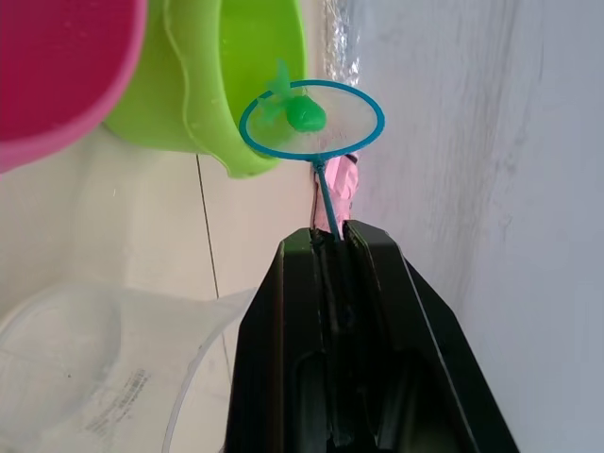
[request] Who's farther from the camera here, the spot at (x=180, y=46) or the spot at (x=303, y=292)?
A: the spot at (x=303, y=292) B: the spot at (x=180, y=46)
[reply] B
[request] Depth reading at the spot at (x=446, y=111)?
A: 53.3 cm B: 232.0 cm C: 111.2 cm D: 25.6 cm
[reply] A
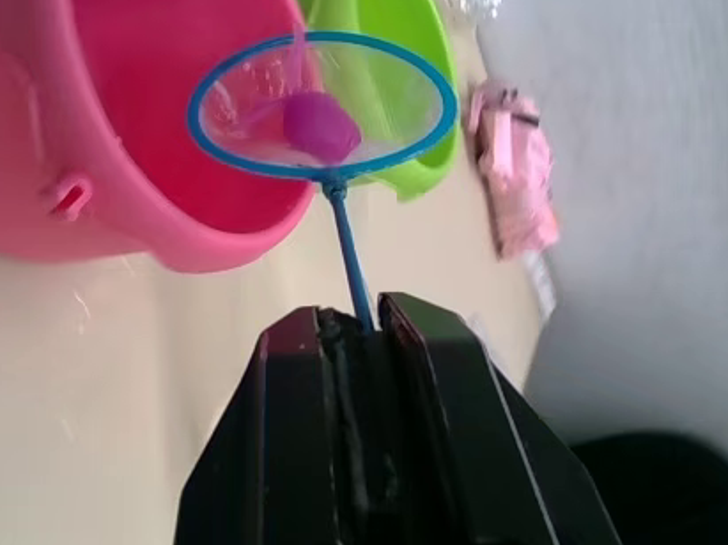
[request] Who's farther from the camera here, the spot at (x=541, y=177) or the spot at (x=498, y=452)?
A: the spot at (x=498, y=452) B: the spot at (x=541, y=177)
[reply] B
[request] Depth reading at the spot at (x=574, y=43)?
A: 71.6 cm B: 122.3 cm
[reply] A
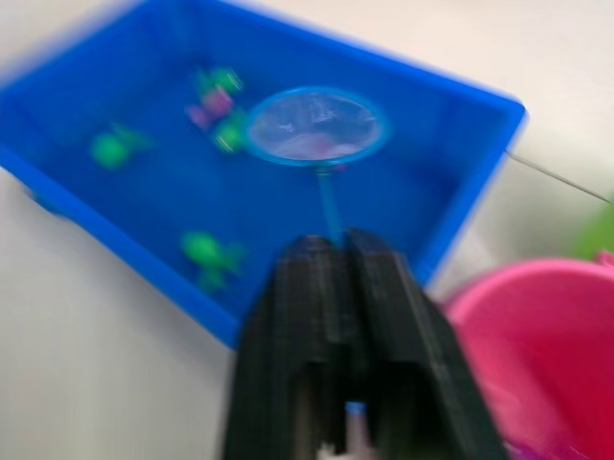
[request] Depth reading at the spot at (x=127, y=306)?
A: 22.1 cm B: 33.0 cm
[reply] A
